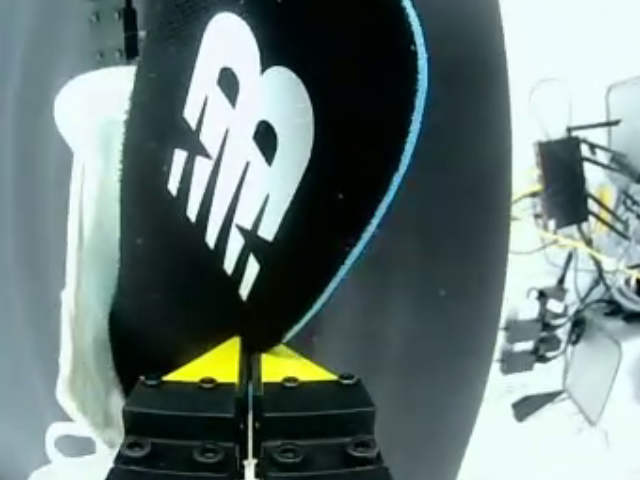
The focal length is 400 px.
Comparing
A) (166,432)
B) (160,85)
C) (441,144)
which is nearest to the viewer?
(166,432)

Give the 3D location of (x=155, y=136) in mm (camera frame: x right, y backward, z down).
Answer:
(-45, -100, -28)

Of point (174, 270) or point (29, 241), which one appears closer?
point (174, 270)

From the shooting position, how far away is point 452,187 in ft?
0.653

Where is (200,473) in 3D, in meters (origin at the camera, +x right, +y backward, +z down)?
(-0.022, -0.067, 0.047)

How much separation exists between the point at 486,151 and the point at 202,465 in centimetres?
19.0

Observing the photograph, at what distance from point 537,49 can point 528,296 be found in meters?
0.607

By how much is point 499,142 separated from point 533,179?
28.66 inches

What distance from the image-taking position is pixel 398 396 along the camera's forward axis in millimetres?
225

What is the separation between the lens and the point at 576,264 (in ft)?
2.665

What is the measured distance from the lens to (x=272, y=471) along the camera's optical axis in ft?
0.226

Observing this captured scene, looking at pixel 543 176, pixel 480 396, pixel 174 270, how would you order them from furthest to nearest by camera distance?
pixel 543 176 → pixel 480 396 → pixel 174 270

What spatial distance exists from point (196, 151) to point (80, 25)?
0.188 m

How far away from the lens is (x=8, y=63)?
0.204 metres

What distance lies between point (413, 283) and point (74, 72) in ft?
0.796

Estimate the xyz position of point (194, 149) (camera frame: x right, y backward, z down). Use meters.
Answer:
(-0.034, -0.103, -0.024)

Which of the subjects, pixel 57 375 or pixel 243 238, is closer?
pixel 243 238

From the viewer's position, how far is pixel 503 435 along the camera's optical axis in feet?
3.472

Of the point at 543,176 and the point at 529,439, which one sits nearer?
the point at 543,176

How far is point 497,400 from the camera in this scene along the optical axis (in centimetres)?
103.4

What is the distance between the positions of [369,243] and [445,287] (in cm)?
4.9

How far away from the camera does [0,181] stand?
0.223 m

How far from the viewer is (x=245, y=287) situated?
4.37 inches
